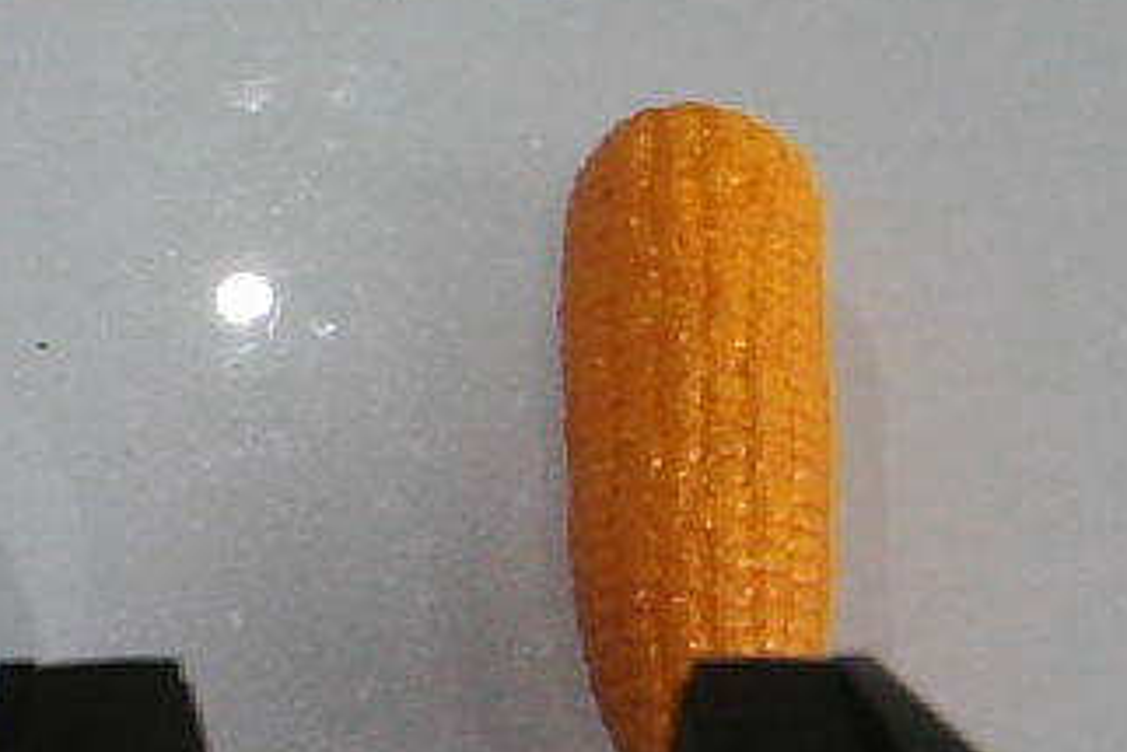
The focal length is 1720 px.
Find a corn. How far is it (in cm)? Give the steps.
Position in the image: (698, 400)
Edges: (567, 450), (829, 438)
Span in the image = sqrt((829 - 567)**2 + (450 - 438)**2) = 262 px
Real span ~ 4.7 cm
Distance = focal length * real span / span in the image = 1720 * 4.7 / 262 = 30.9 cm
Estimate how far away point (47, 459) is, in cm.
36.7
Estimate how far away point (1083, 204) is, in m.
0.358
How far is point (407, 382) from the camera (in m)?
0.362
